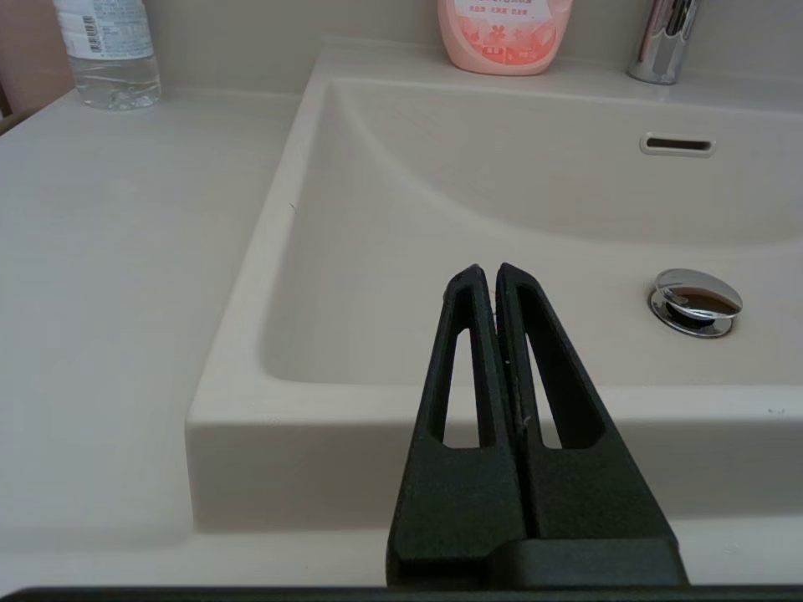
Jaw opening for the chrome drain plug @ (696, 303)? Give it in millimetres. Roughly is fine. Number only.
64
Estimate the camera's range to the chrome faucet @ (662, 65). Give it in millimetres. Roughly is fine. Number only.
475
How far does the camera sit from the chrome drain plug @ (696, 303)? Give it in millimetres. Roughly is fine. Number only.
405
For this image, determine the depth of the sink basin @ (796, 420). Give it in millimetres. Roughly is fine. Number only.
167
